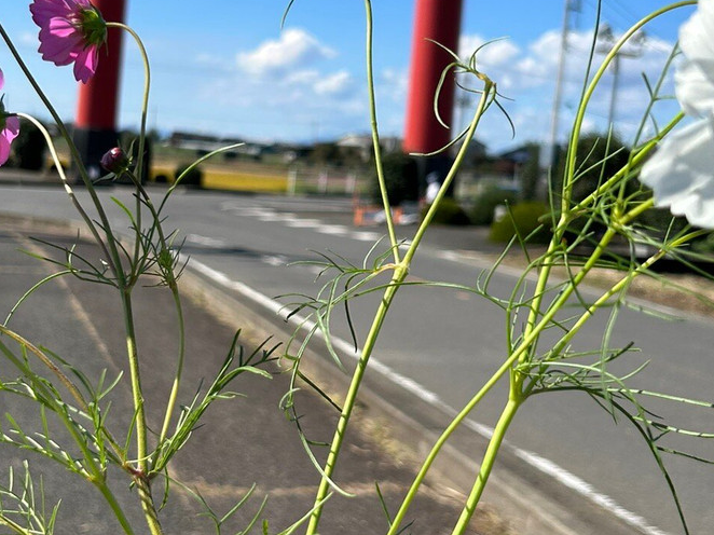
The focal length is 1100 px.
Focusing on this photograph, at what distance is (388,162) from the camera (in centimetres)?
3075

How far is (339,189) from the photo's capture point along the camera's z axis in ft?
156

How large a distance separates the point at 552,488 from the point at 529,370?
14.7ft

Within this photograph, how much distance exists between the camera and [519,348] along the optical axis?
1173mm

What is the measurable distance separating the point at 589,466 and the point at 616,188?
518 centimetres

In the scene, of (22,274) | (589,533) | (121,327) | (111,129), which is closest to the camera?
(589,533)

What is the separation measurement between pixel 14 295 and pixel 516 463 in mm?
6308

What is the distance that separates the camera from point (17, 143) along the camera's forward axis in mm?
36890

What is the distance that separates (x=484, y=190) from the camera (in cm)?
2861

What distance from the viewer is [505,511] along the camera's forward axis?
17.0ft

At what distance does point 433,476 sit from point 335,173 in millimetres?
50919

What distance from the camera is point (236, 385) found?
7322mm

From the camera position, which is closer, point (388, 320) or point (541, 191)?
point (388, 320)

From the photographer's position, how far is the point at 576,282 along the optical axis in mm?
1093

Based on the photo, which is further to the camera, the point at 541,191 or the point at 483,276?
the point at 541,191

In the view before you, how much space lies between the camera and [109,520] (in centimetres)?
464

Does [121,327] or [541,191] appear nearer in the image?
[121,327]

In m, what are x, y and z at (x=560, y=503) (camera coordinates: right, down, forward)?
(0.94, 1.10, 5.18)

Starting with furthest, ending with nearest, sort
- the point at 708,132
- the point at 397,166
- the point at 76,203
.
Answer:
the point at 397,166, the point at 76,203, the point at 708,132

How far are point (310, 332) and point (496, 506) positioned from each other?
13.7 ft

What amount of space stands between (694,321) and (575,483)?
713cm

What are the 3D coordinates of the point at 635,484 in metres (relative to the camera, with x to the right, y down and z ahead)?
(1.47, 1.15, 5.91)

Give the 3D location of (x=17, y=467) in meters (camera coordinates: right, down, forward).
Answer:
(-1.57, 0.93, 5.06)
